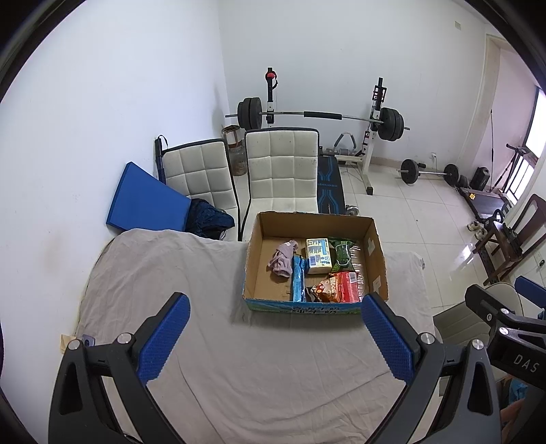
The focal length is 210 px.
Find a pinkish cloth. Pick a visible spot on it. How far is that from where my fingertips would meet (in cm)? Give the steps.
Where the fingertips would meet: pixel (276, 283), depth: about 13.1 cm
Pinkish cloth: pixel (283, 261), depth: about 50.3 cm
Forward = object depth - fingertip depth = 50.3 - 13.1 = 37.2 cm
Right of the fingertips: about 1.4 cm
Down from the fingertips: about 4.4 cm
Straight-line distance = sqrt(forward^2 + right^2 + down^2) = sqrt(37.2^2 + 1.4^2 + 4.4^2) = 37.5 cm
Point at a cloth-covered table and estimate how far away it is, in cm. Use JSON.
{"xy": [170, 279], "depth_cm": 51.7}
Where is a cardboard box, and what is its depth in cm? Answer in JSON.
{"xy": [290, 226], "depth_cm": 57.3}
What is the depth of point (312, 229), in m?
0.570
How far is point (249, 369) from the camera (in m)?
0.379
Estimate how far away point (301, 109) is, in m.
1.674
